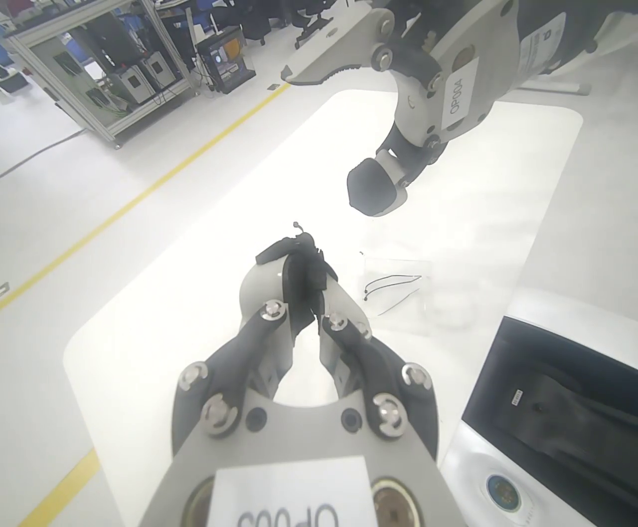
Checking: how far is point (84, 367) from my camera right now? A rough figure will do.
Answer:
40 cm
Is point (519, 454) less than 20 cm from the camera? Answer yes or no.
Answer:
no
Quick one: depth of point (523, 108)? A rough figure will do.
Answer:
49 cm
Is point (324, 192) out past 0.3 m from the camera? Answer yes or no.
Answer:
yes
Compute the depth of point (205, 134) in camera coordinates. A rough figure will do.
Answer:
220 cm
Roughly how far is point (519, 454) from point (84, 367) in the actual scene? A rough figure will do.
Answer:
87 cm
